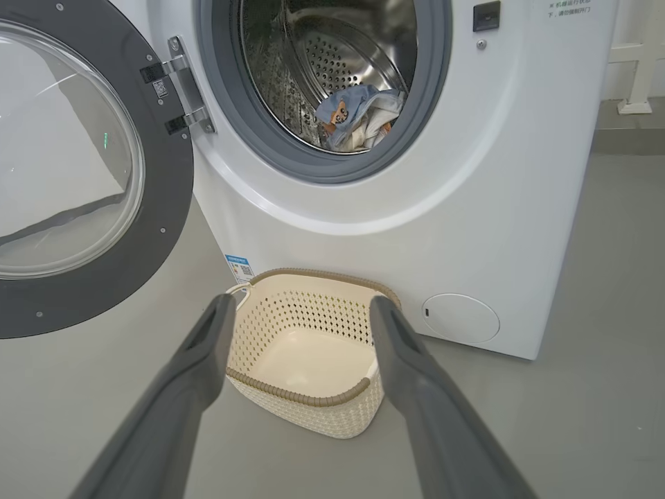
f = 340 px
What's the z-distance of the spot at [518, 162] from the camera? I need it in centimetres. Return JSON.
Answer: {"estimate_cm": 35.0}
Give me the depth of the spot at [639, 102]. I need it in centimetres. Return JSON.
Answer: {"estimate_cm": 88.4}
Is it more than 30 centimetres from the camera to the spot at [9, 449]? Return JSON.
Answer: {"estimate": true}
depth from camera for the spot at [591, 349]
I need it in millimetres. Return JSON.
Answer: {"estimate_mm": 518}
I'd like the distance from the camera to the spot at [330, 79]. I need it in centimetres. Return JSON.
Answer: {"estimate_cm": 68.1}
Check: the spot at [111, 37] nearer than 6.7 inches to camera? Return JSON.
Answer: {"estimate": false}
